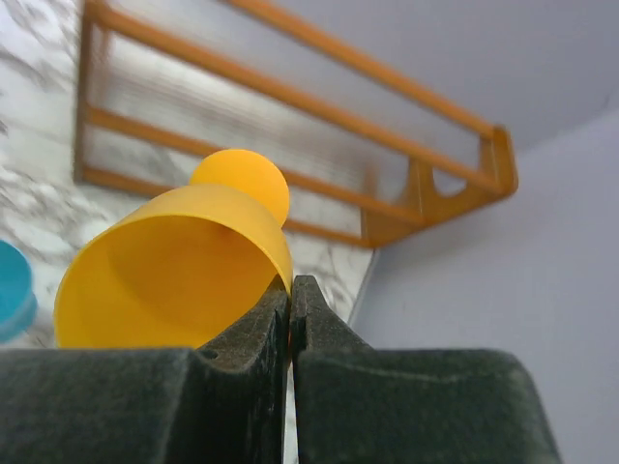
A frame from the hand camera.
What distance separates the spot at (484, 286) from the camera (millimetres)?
532 millimetres

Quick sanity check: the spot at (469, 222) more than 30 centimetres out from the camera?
yes

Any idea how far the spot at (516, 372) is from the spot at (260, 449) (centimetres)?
4.8 centimetres

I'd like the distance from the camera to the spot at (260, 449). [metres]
0.065 metres

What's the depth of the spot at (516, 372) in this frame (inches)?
1.3 inches

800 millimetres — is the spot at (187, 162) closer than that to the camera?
yes

